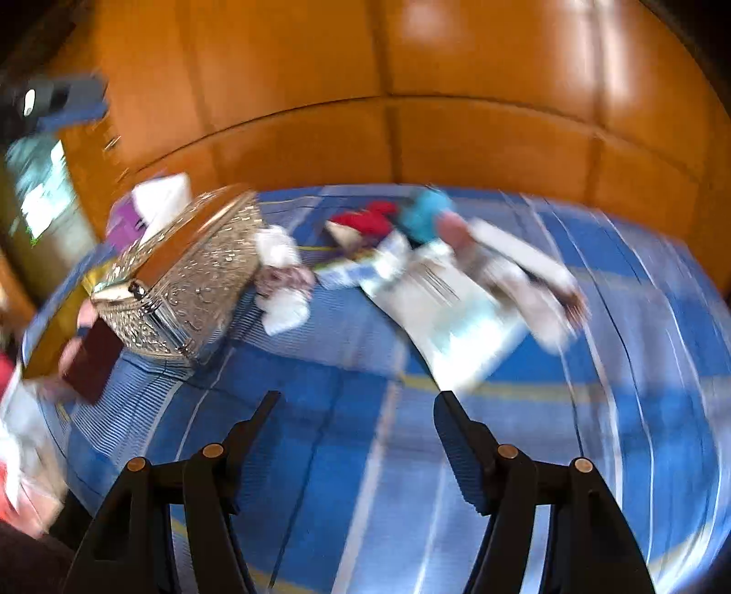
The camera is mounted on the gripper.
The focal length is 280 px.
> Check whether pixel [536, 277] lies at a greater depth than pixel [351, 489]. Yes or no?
yes
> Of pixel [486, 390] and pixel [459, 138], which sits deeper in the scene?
pixel [459, 138]
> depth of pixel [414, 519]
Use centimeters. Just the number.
12.3
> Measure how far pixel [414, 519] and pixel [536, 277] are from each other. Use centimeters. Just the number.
19.7
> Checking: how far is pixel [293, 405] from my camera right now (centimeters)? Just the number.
18.2
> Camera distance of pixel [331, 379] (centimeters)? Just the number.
19.6
